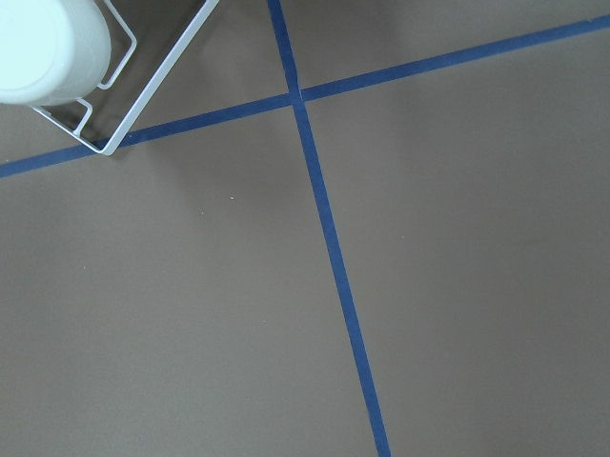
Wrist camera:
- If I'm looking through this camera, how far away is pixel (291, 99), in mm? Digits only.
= 346
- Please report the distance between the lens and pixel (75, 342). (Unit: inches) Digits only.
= 13.9
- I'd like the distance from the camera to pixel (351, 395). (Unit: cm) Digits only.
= 35.6
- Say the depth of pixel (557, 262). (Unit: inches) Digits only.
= 13.8
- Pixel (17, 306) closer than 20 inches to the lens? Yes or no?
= Yes.
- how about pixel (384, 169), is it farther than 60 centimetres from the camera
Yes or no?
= No.
